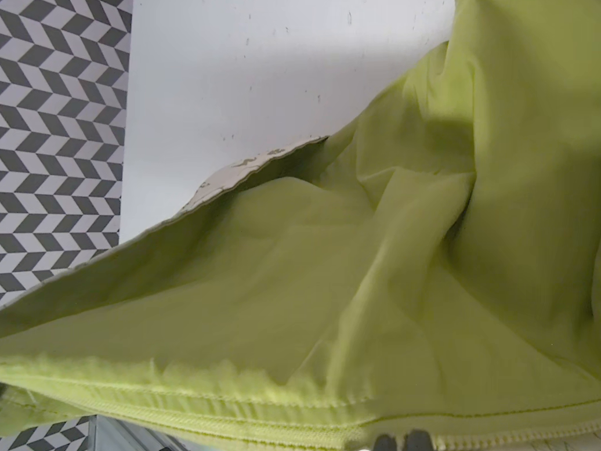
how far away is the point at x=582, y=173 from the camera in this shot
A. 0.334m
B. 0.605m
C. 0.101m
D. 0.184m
D

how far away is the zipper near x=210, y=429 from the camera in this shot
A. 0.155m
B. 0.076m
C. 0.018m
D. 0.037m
A

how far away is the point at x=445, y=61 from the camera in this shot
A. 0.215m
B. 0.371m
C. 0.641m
A

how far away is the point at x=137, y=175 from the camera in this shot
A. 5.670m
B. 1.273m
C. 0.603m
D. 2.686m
C

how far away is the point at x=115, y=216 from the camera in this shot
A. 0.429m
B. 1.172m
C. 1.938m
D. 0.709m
D

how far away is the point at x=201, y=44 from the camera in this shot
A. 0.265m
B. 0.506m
B

